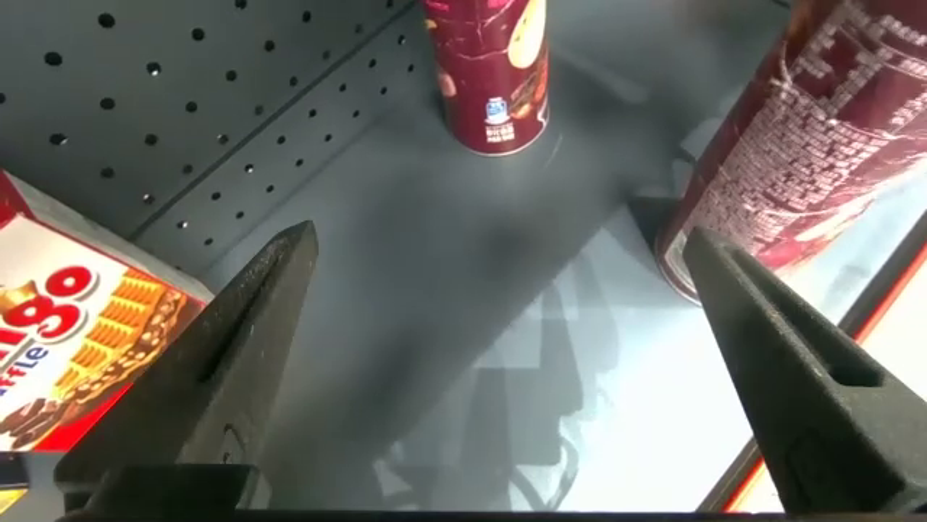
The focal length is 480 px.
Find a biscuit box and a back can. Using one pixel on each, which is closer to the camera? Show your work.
Biscuit box: pixel (73, 348), depth ≈ 19.9 cm
Back can: pixel (490, 73), depth ≈ 23.5 cm
Depths: 19.9 < 23.5
Closer: biscuit box
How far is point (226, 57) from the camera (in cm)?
22.6
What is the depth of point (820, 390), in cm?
7.8
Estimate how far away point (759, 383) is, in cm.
9.3
